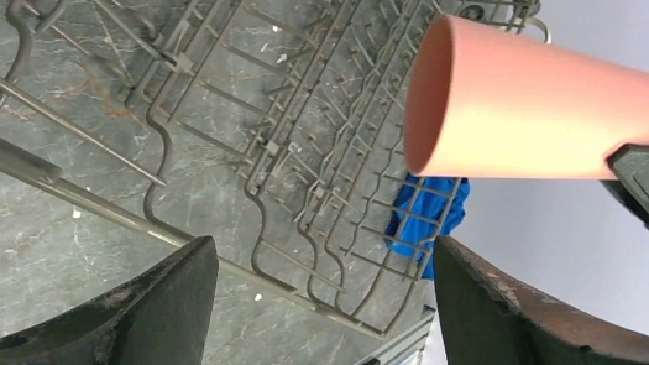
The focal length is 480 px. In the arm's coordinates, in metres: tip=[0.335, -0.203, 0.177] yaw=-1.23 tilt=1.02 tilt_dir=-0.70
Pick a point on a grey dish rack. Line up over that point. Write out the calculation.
Grey dish rack: at (299, 133)
Where the gripper would land: (51, 138)
Gap right in the image ≈ 0.192 m
Gap up in the image ≈ -0.052 m
Image right, in the arm's axes = (cos(yaw), sin(yaw)) = (cos(-1.23), sin(-1.23)) = (0.334, -0.942)
Image up, in the arm's axes = (-sin(yaw), cos(yaw)) = (0.942, 0.334)
Move = gap right · image right + gap up · image up = 0.192 · (0.334, -0.942) + (-0.052) · (0.942, 0.334) = (0.015, -0.198) m
Target = tip + move = (0.335, -0.203) + (0.015, -0.198) = (0.350, -0.401) m
Distance to move = √(0.015² + (-0.198)²) = 0.199 m
Lined up already (within 0.02 m)? 0.199 ≥ 0.02, so no
